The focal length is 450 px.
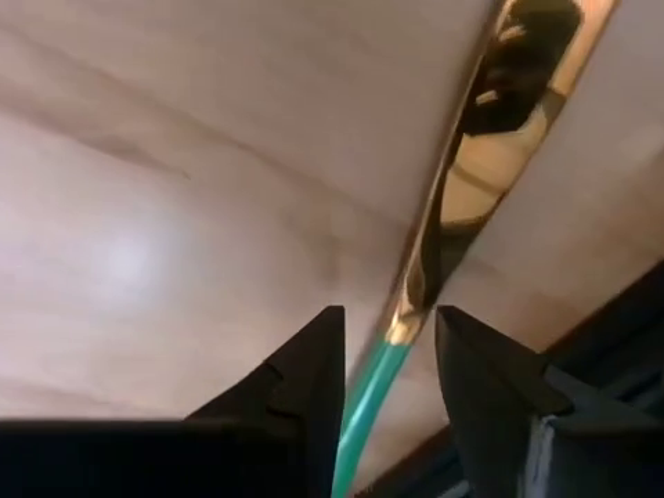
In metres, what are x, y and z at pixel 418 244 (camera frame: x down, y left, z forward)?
(-0.001, -0.018, 0.093)

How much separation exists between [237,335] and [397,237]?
0.048 m

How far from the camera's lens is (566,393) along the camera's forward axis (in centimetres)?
6.2

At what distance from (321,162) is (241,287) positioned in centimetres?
3.5

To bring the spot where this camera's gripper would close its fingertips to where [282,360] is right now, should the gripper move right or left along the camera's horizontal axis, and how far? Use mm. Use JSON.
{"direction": "left", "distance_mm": 23}

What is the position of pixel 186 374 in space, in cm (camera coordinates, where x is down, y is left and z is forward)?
(3.4, 3.9, 12.4)

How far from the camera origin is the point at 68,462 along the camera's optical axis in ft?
0.119

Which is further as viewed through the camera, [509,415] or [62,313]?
[62,313]

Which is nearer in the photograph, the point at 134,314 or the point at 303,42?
the point at 303,42

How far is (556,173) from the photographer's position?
85 mm

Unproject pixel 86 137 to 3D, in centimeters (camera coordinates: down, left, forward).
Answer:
(-1.8, 3.9, 7.4)

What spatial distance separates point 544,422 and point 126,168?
2.96 inches

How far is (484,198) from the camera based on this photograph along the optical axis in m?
0.086

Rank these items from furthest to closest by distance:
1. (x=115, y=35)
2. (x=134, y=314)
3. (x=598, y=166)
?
(x=134, y=314) → (x=598, y=166) → (x=115, y=35)

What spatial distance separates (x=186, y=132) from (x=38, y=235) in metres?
0.036

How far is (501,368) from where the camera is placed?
0.235 ft

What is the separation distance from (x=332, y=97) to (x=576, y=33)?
0.039 m

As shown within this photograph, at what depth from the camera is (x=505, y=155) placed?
0.080 metres

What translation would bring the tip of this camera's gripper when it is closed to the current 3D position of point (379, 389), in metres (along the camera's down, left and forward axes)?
(0.018, 0.003, 0.008)

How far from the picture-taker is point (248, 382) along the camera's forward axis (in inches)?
2.65

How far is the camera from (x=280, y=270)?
96 millimetres

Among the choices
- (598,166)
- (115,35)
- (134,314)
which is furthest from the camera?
(134,314)

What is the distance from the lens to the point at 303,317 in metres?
0.107

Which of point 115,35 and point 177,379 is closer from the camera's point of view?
point 115,35

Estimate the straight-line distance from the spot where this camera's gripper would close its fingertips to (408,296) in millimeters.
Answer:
10

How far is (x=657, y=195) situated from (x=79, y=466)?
107 millimetres

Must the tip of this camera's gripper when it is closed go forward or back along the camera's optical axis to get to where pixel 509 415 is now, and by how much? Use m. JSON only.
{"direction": "back", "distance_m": 0.039}
